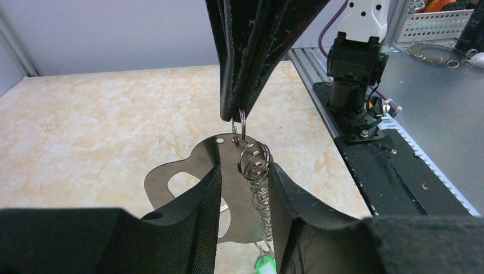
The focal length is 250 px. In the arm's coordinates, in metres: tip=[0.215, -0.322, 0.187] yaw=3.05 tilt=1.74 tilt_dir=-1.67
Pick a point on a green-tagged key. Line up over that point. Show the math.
Green-tagged key: at (264, 262)
Going straight down, the gripper lands at: (245, 169)
Offset right in the image ≈ 0.010 m
Offset up in the image ≈ 0.016 m, after correcting for the viewing angle (in raw pixels, the point is below the landing spot)
Image right, in the arm's axes = (cos(yaw), sin(yaw)) = (cos(3.05), sin(3.05)) = (-0.996, 0.091)
Image up, in the arm's axes = (-sin(yaw), cos(yaw)) = (-0.091, -0.996)
Move = offset right × image right + offset up × image up = 0.010 × (-0.996, 0.091) + 0.016 × (-0.091, -0.996) = (-0.011, -0.015) m
Goal = tip + move = (0.215, -0.322) + (-0.011, -0.015) = (0.204, -0.337) m
Length of the move = √((-0.011)² + (-0.015)²) = 0.019 m
Lined up before the move (within 0.02 m)? 0.019 < 0.02, so yes
